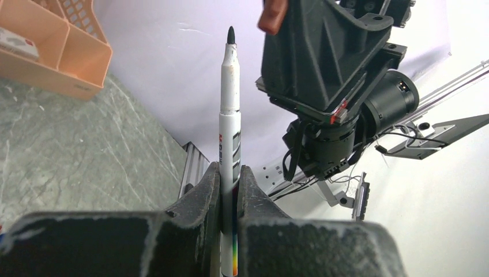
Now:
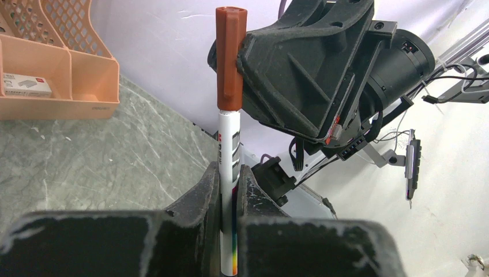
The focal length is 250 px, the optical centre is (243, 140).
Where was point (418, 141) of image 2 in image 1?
[368, 183]
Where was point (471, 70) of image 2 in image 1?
[413, 133]
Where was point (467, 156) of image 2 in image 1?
[401, 211]
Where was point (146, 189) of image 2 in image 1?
[111, 178]
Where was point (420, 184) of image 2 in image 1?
hidden
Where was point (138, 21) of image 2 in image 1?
[137, 20]
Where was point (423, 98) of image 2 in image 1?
[375, 147]
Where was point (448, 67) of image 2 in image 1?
[396, 126]
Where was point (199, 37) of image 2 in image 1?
[192, 50]
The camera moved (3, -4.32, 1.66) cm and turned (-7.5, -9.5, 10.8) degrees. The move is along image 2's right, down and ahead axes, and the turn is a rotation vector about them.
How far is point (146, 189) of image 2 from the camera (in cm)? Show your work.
Match in image 1: (111, 178)
Lens distortion: small
Without the rotation = (111, 178) rotated by (7.5, 9.5, -10.8) degrees = (167, 162)
Disparity in y = 162 - 189 = -27 px
Pixels from centre = 162 - 140 = 22 px
Depth = (focal length * move down - pixels from centre * move ahead) / disparity = (250 * (-4.32) - 22 * 1.66) / (-27) = (-1080 - 36.52) / (-27) = -1116.52 / (-27) = 41.4 cm
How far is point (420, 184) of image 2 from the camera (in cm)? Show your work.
Match in image 1: hidden, so can't triangulate
Depth by eye ≈ 124.6 cm
